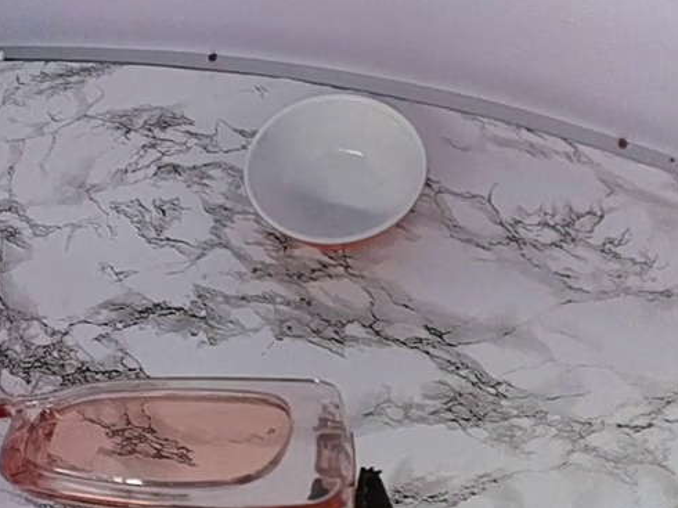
### Judging from the image, how far is the orange bowl at column 335, row 166 from the point at column 644, row 436 (centimeters)? Number only.
29.1

### How far into the scene is the orange bowl at column 335, row 166, counting from the camera (centimeters)? Number only.
34.1

### Under 18 cm from the camera, the point at column 78, row 133? Yes or no?
No.

### Please report the distance between the lens and the point at column 115, row 36. I need it in centimeters. Number only.
46.7

